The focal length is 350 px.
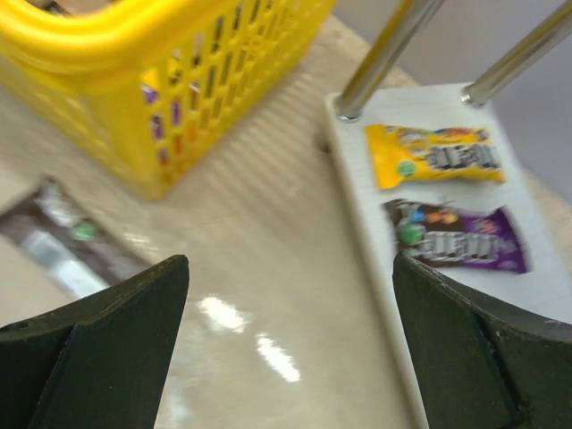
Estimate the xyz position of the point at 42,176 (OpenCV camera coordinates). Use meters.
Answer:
(-0.223, -0.039, 0.309)

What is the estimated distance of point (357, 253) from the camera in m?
0.362

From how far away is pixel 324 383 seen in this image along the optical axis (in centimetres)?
31.6

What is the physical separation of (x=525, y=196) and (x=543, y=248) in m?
0.055

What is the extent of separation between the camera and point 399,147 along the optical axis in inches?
12.43

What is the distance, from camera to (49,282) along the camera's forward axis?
286 mm

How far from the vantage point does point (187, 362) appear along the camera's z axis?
294 millimetres

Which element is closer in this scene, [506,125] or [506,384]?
[506,384]

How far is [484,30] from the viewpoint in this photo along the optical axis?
0.376m

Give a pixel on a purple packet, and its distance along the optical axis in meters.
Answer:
(458, 238), 0.301 meters

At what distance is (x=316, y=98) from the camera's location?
408 millimetres

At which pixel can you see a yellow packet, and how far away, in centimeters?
(439, 156), 31.9 centimeters

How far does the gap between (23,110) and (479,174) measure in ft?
1.398

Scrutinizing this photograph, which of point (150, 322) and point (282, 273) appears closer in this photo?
point (150, 322)

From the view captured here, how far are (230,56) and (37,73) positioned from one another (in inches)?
5.05

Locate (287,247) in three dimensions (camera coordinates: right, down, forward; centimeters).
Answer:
(-0.6, 2.6, 34.6)

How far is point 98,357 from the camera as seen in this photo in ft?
0.265

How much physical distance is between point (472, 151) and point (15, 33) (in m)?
0.334
